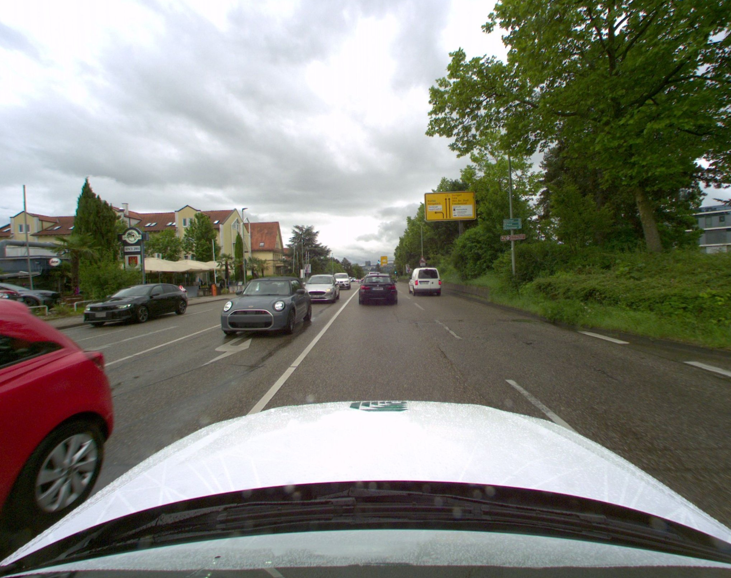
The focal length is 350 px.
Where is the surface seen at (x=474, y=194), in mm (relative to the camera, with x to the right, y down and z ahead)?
(7767, -6654, 24182)

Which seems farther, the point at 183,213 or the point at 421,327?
the point at 183,213

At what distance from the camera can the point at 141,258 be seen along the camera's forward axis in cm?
2257

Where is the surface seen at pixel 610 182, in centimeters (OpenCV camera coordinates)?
(799, -341, 1094)

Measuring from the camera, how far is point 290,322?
895 centimetres

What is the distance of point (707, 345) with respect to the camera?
20.0 ft

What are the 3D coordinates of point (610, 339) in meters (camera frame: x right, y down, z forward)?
(5.61, 1.13, 7.89)

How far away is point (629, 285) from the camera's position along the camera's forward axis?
865cm

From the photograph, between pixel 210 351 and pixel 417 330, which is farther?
pixel 417 330

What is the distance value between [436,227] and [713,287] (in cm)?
2113

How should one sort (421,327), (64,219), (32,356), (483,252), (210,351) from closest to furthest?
(32,356) < (210,351) < (421,327) < (483,252) < (64,219)

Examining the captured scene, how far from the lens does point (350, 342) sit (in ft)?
24.4

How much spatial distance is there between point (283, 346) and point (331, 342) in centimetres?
98

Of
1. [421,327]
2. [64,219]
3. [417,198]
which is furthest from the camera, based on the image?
[64,219]

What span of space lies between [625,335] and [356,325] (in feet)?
20.7

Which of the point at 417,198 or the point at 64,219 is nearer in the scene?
the point at 417,198

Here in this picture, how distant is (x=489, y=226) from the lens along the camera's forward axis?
20.0 m

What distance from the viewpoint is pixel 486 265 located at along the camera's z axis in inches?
800

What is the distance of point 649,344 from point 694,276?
7.92 ft

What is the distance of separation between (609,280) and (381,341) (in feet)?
22.1

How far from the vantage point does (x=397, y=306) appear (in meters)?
14.5

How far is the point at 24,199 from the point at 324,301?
19.5 meters

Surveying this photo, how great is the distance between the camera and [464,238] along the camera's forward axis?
2069 centimetres
